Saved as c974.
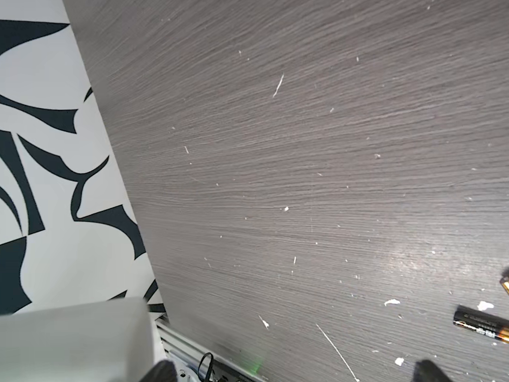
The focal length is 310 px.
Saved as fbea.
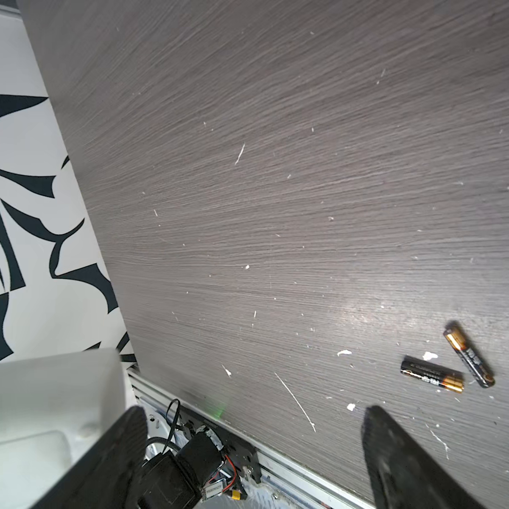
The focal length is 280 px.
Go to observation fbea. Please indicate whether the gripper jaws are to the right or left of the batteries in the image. left
